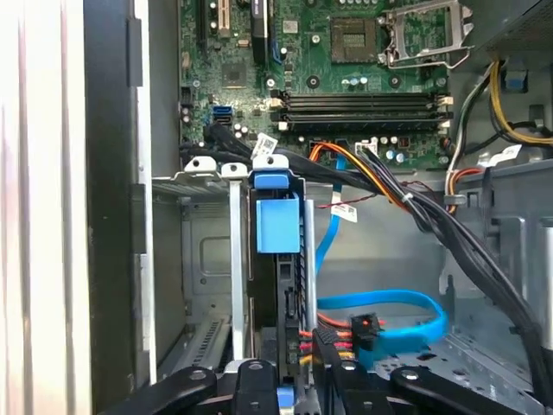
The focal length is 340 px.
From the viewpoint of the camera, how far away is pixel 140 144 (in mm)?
155

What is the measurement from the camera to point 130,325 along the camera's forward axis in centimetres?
15.0

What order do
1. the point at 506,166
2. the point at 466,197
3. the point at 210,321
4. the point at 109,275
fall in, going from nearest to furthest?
the point at 109,275 < the point at 506,166 < the point at 466,197 < the point at 210,321

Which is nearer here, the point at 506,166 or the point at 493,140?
the point at 506,166

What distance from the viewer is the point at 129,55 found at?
152mm

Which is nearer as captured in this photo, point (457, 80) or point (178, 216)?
point (178, 216)

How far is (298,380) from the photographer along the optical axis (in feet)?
0.55

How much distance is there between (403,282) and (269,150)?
7.56 inches

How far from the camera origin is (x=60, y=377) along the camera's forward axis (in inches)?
5.88

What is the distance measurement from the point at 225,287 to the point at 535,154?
0.28 meters

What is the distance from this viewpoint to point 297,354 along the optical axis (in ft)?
0.54

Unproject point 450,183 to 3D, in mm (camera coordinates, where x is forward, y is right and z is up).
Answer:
(293, 151, 25)

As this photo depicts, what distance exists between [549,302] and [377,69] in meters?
0.23

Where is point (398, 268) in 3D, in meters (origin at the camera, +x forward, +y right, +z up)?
(0.329, 0.119, -0.054)

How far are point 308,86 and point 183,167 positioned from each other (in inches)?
5.23

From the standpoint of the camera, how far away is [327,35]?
1.019 ft

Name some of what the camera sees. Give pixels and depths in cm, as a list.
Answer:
- disk (279, 227): 16.7 cm

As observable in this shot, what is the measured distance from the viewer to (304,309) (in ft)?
0.59
